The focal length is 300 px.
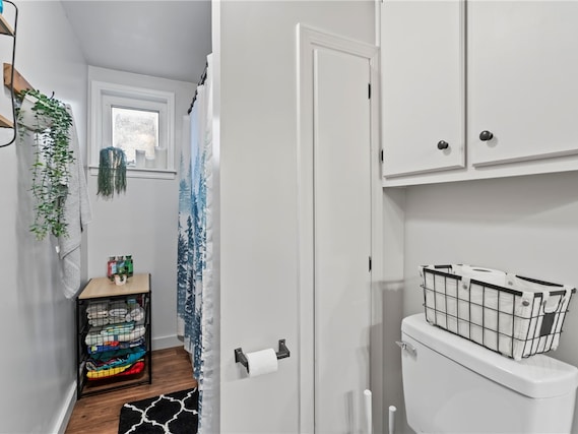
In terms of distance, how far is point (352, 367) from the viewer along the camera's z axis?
1.18 m

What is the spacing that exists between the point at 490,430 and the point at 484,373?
0.46ft

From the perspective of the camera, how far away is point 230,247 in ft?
3.20

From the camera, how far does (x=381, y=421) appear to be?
1269mm

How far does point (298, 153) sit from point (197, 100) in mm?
1061

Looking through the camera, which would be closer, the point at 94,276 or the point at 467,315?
the point at 467,315

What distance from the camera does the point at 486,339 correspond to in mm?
823

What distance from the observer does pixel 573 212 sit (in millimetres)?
789

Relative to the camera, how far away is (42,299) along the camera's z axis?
4.72ft

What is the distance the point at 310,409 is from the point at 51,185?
143 centimetres

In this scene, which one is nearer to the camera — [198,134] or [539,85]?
[539,85]

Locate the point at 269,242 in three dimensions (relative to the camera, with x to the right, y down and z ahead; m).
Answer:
(-0.07, 0.09, 1.04)

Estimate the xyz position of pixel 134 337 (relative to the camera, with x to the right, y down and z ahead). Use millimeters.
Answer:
(-1121, 878, 2151)

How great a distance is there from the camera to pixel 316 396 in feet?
3.64

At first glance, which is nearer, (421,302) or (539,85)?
(539,85)

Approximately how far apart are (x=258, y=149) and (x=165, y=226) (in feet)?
6.63

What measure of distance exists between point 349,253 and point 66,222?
1371mm

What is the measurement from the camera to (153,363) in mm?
2479

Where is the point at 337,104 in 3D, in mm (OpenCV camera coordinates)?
(182, -421, 1119)

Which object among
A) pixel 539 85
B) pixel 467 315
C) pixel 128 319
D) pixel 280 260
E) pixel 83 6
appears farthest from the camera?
pixel 128 319

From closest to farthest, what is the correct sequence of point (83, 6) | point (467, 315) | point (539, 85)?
1. point (539, 85)
2. point (467, 315)
3. point (83, 6)

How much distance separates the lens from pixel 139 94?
8.62 ft

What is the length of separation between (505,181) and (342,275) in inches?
24.0
